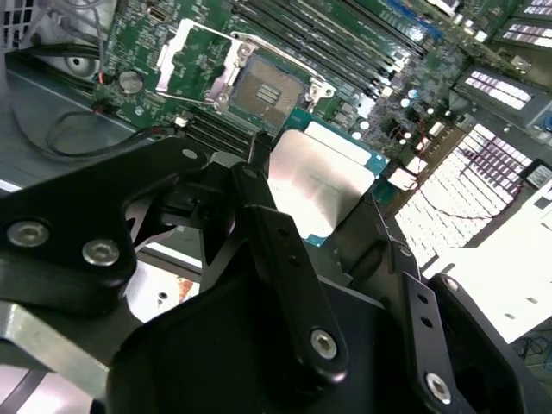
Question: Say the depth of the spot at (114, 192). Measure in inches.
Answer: 3.3

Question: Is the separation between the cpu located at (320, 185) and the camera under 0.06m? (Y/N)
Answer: N

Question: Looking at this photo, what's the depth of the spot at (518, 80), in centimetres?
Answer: 23.9

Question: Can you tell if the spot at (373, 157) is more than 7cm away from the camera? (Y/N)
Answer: Y

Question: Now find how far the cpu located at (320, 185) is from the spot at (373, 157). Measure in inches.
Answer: 1.1

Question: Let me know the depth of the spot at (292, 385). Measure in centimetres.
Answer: 6.3

